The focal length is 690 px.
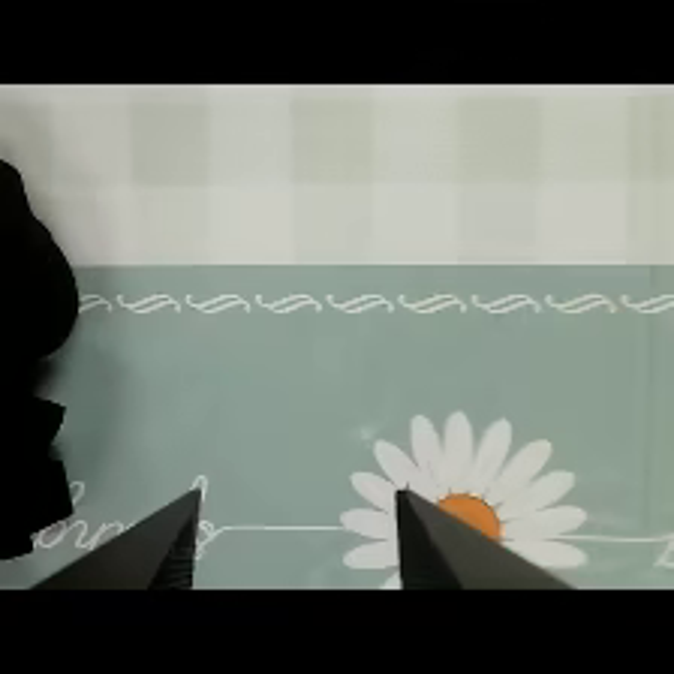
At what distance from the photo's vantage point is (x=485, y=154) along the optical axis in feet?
1.134

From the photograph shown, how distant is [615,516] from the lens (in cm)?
35.5

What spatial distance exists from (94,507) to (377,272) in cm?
19.2

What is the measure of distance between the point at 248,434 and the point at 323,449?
4.0 cm

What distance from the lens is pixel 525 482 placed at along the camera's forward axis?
0.356 meters

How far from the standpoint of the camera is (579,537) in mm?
357

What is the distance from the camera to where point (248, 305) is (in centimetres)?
35.5

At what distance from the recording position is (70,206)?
0.356 metres

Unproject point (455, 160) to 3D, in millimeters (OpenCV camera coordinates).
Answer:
(82, -107, 347)

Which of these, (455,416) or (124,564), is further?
(455,416)

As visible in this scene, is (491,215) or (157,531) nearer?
(157,531)

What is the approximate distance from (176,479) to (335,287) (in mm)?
130

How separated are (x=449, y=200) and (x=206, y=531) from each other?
0.212 meters

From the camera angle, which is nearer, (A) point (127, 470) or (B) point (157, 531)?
(B) point (157, 531)

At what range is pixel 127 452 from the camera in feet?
1.187

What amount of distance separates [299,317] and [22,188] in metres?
0.157

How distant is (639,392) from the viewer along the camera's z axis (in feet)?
1.151

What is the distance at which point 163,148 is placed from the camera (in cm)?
35.1

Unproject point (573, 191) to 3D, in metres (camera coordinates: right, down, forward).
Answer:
(0.140, -0.092, 0.345)

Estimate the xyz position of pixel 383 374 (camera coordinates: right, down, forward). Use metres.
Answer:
(0.047, 0.000, 0.355)

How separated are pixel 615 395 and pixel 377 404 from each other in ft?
0.395
